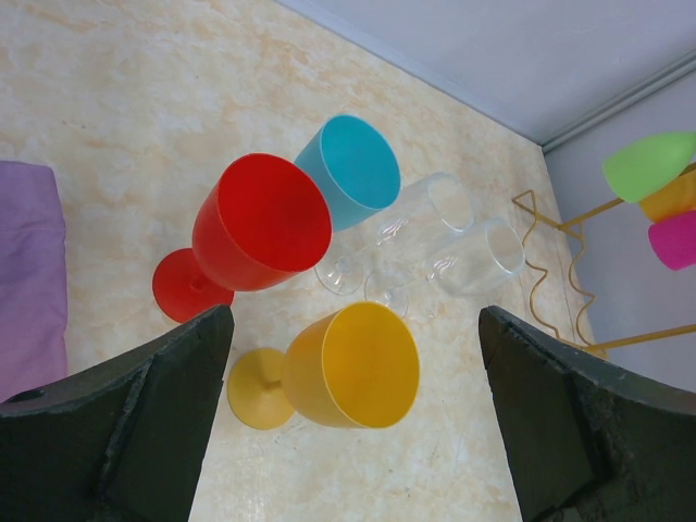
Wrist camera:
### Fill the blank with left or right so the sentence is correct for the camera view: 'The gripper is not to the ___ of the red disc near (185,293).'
left

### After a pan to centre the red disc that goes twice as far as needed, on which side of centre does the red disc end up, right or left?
right

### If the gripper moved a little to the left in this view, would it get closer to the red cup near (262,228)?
yes

